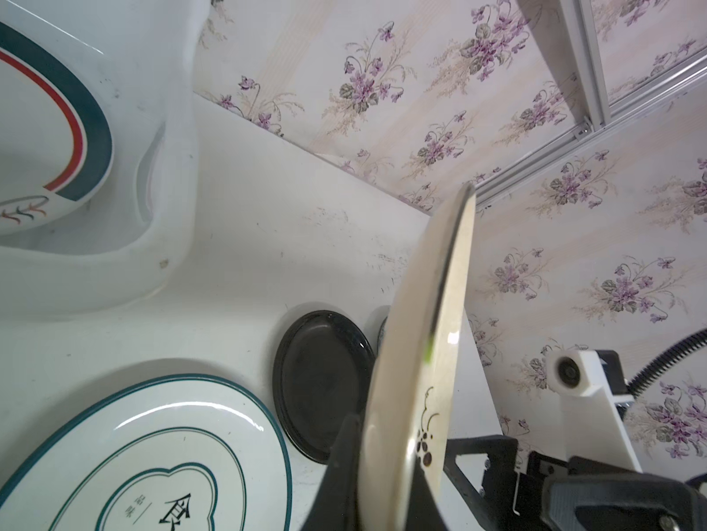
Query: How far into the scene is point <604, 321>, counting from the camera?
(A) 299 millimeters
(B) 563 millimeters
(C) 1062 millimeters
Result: (B)
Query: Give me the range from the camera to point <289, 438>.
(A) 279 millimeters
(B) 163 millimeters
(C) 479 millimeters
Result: (A)
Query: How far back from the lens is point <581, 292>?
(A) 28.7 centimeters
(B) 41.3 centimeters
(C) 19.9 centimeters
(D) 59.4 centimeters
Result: (D)
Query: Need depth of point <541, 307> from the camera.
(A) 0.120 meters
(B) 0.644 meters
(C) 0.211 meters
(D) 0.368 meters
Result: (B)
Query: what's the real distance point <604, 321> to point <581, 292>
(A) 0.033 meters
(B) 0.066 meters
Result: (B)
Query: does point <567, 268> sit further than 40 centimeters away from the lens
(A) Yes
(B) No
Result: (A)
